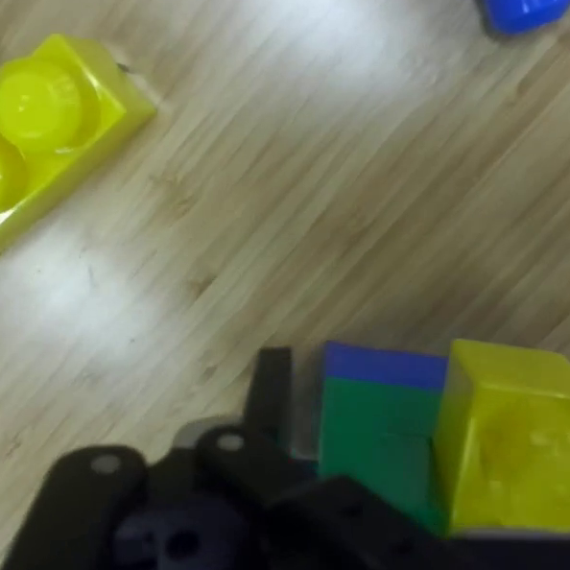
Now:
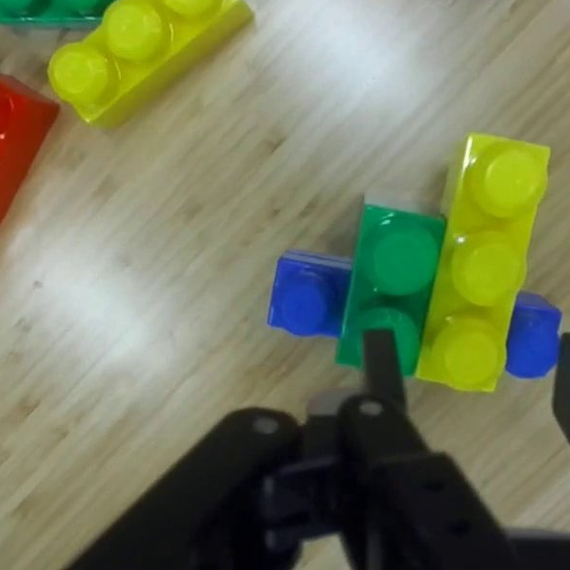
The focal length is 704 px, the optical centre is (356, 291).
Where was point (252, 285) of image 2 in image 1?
hidden
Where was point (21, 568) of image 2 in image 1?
out of view
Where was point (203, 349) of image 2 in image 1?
hidden
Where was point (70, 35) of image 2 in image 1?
out of view
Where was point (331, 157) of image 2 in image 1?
[280, 298]
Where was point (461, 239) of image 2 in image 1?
hidden
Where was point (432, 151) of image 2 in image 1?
[417, 283]
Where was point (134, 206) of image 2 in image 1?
[17, 372]
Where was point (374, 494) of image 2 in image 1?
on the gripper
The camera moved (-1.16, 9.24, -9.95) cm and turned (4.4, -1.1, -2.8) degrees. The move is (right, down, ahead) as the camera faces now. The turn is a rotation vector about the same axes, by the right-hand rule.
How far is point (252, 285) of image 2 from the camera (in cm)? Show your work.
In image 1: hidden, so can't triangulate
Depth by eye ~ 38.2 cm
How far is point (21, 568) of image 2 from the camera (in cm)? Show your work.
In image 1: out of view, so can't triangulate
Depth by eye ~ 41.4 cm
